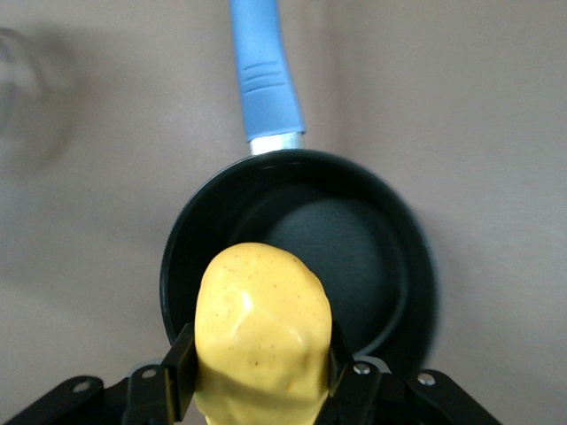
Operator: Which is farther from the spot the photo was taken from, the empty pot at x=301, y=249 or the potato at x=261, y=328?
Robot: The empty pot
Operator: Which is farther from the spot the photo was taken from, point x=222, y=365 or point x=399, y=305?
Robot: Point x=399, y=305
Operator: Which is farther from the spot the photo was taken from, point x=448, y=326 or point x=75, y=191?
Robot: Point x=75, y=191
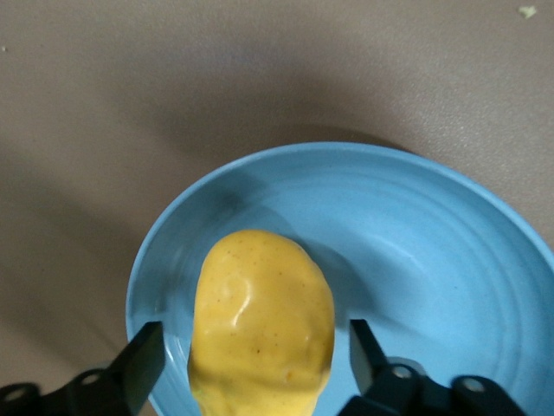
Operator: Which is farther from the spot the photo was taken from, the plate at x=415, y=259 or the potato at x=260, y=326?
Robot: The plate
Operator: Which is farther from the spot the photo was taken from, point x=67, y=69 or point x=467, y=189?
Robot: Point x=67, y=69
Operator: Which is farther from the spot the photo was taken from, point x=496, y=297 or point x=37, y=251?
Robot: Point x=37, y=251
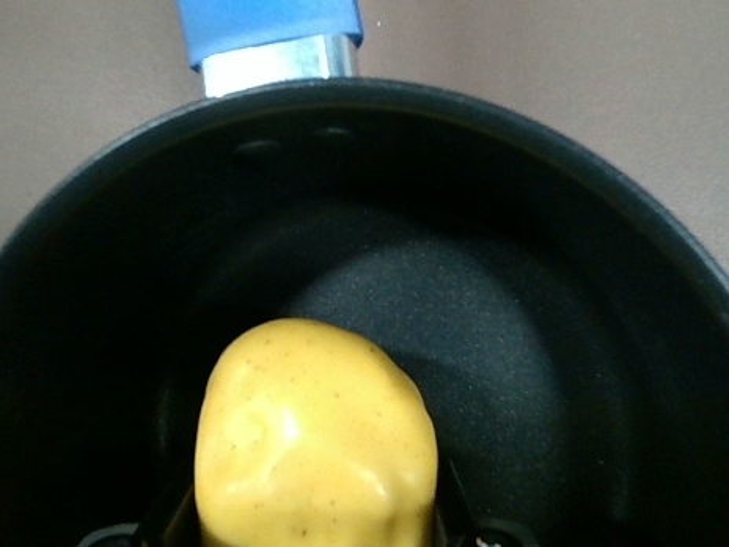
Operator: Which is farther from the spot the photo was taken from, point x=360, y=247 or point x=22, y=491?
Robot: Point x=360, y=247
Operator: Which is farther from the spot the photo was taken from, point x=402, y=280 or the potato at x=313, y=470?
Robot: Point x=402, y=280
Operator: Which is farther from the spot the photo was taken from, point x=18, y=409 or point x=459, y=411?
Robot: Point x=459, y=411
